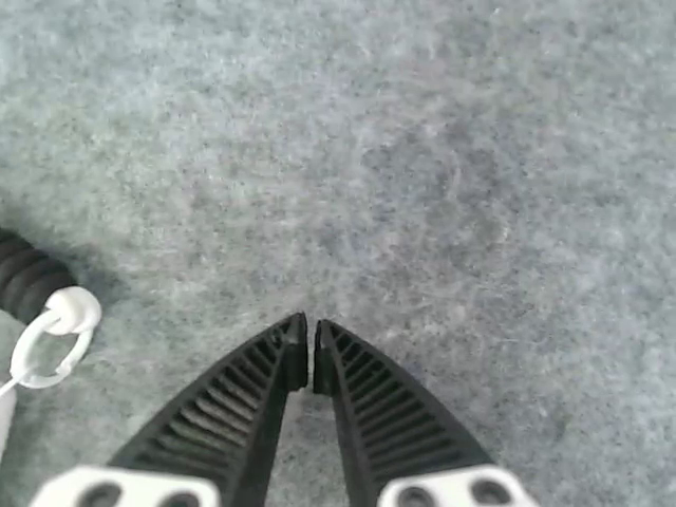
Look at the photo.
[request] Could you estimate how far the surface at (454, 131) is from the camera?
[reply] I'd estimate 5.8 inches.
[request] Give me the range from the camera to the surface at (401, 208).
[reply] It's roughly 5.6 inches from the lens.
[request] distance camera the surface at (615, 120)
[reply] 6.0 inches.
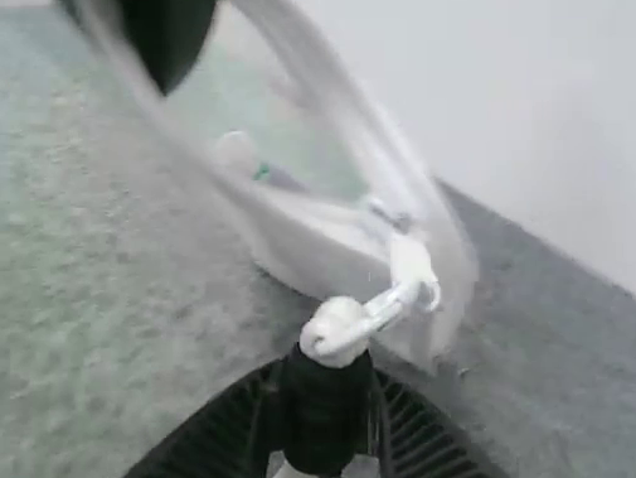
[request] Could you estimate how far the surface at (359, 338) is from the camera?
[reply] I'd estimate 4.8 inches.
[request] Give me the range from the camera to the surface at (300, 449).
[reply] It's roughly 4.6 inches from the lens.
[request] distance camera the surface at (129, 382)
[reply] 10.5 inches.
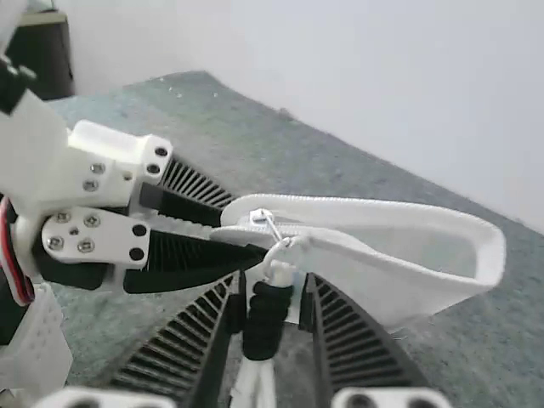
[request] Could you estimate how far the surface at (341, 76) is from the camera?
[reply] I'd estimate 24.9 inches.
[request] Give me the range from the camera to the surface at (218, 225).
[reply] It's roughly 8.1 inches from the lens.
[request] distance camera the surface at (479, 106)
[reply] 20.6 inches.
